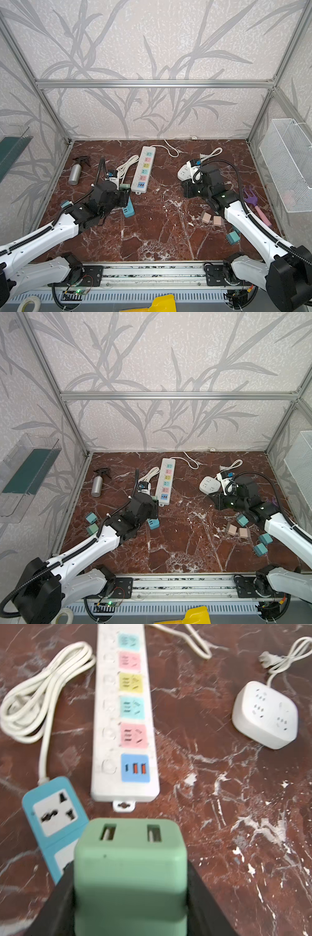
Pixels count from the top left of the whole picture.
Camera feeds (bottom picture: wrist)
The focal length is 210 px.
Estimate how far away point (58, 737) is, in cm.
28.0
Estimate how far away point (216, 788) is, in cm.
29.7
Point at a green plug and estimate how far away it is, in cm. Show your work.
Position in the image: (129, 851)
Edges: (74, 879), (186, 879)
Size in pixels = 186 − 74 = 112 px
Real size ≈ 3.9 cm
Distance = focal length × real size ÷ size in pixels = 210 × 3.9 ÷ 112 = 7.3 cm
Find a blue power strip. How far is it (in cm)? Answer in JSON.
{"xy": [55, 817], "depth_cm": 20.8}
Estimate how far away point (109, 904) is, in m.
0.072
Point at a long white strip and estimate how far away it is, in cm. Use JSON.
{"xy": [127, 713], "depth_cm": 28.2}
